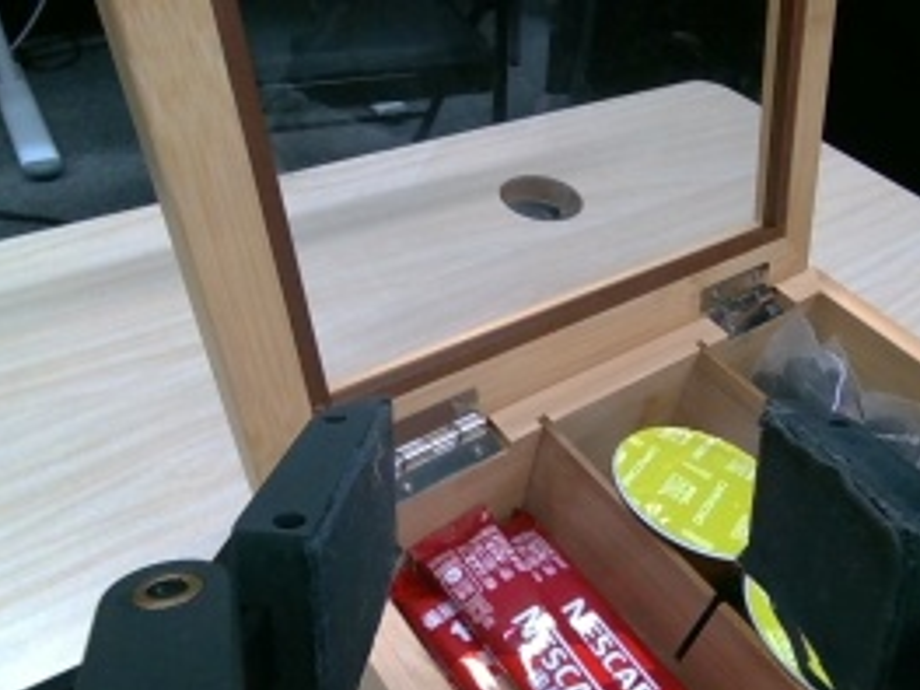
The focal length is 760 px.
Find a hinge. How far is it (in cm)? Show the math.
Location: (743, 306)
Endpoints: (729, 278), (754, 328)
Size in pixels = sqrt((754 - 729)^2 + (328 - 278)^2) = 56 px
True size: about 2.0 cm
Distance = focal length * true size / size in pixels = 760 * 2.0 / 56 = 27.1 cm
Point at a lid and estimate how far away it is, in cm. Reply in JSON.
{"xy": [522, 239], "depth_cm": 22.2}
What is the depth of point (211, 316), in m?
0.16
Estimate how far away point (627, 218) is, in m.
0.24
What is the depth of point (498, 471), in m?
0.22
